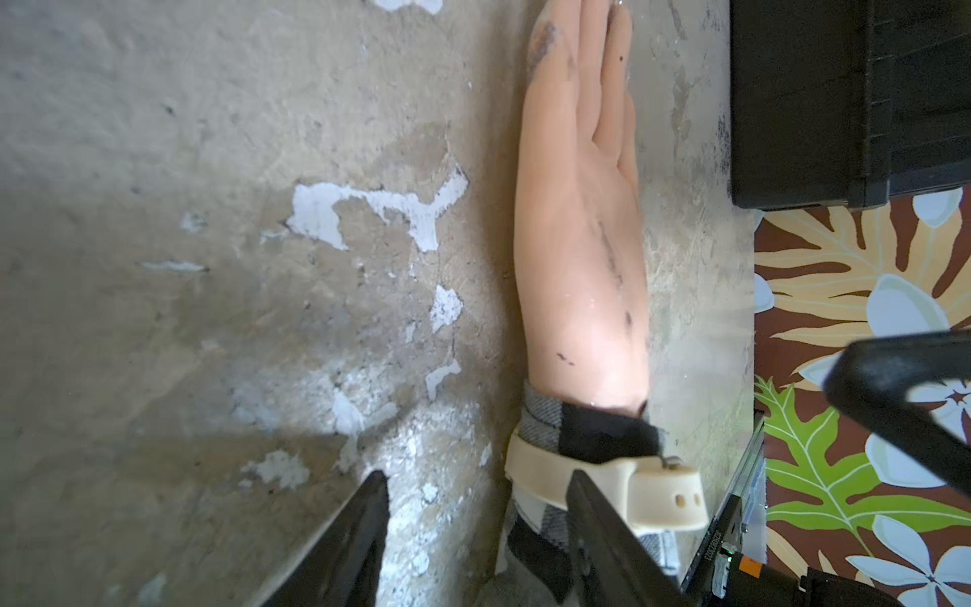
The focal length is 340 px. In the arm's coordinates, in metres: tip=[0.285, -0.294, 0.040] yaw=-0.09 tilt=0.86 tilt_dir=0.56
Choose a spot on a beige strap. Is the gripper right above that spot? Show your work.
Beige strap: at (655, 496)
Where the gripper would land: (423, 456)
Error right in the picture: about 0.040 m
Error up in the picture: about -0.004 m
Picture right, in the arm's axes = (cos(yaw), sin(yaw)) = (cos(-0.09), sin(-0.09)) = (0.996, -0.090)
Picture up, in the arm's axes = (-sin(yaw), cos(yaw)) = (0.090, 0.996)
Move = error right * picture right + error up * picture up = 0.040 * (0.996, -0.090) + (-0.004) * (0.090, 0.996) = (0.039, -0.008) m
Goal = tip + move = (0.285, -0.294) + (0.039, -0.008) = (0.324, -0.302) m
Distance to move = sqrt(0.039^2 + (-0.008)^2) = 0.040 m
Lined up (within 0.02 m)? 0.040 >= 0.02, so no
